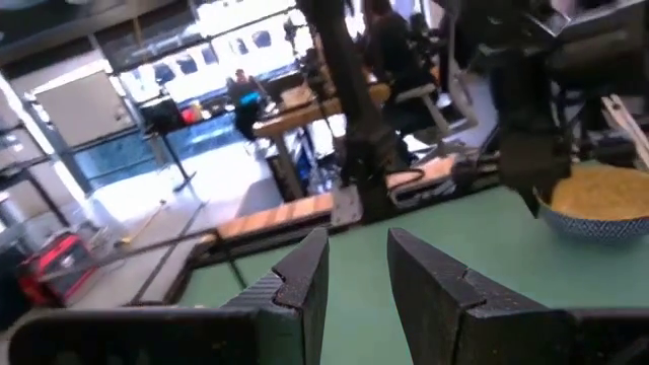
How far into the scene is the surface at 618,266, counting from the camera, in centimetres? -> 35.6 centimetres
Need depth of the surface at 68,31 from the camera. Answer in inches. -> 145.4 inches
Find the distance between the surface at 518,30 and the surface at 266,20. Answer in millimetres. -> 3756 millimetres
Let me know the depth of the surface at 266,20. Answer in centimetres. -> 357.2 centimetres
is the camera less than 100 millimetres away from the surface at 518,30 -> nope
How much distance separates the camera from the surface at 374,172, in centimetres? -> 53.8 centimetres
